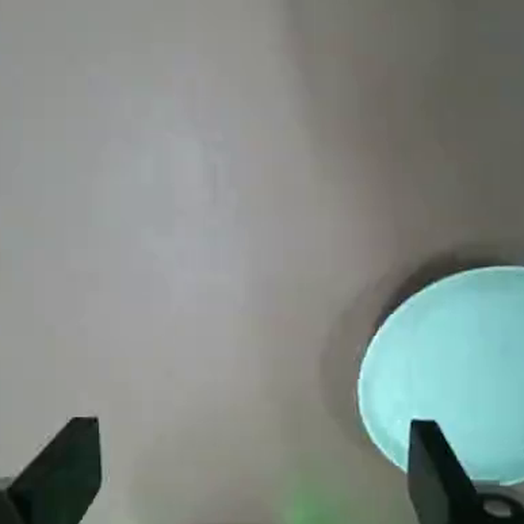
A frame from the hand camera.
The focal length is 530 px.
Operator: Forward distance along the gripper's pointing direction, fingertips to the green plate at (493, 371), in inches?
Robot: Around 9.9 inches to go.
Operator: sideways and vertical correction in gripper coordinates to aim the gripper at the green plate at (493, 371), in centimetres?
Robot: The sideways and vertical offset from the gripper's axis to the green plate at (493, 371) is 16.8 centimetres to the right and 7.2 centimetres down.
